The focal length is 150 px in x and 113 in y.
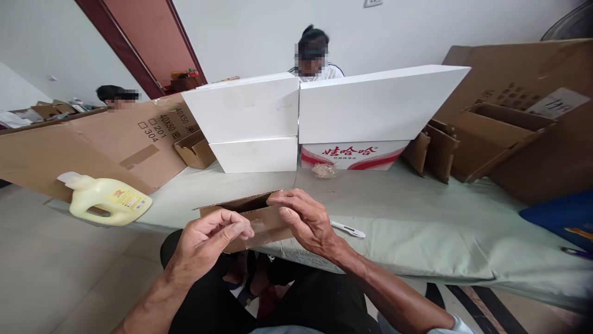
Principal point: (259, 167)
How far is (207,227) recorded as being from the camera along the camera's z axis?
0.20m

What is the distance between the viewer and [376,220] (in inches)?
17.31

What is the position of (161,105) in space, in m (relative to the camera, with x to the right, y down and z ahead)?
(-0.404, -0.338, 0.599)

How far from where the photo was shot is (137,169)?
587mm

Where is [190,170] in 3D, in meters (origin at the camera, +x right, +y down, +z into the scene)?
(-0.381, 0.020, 0.801)

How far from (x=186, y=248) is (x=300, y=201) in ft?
0.56

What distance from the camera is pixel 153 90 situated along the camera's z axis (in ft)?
6.03

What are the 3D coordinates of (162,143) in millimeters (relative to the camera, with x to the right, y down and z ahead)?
(-444, -150, 669)

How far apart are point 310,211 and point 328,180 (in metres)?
0.43

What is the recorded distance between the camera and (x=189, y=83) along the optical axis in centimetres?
488.8

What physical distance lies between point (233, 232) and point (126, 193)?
0.55 meters

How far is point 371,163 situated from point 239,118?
21.67 inches

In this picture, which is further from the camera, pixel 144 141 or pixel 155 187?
pixel 155 187

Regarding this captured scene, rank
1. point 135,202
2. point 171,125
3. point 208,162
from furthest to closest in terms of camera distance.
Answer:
point 208,162
point 171,125
point 135,202

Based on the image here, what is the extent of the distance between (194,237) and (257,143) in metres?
0.45

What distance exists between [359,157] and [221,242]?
59.8 cm

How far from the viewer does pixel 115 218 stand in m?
0.52

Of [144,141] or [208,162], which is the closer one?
[144,141]

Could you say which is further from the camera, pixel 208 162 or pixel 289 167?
pixel 208 162

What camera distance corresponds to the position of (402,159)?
23.28 inches

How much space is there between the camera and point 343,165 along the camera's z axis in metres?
0.61

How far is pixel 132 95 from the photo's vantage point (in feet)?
3.73

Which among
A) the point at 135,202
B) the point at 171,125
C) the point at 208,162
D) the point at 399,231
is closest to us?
the point at 399,231
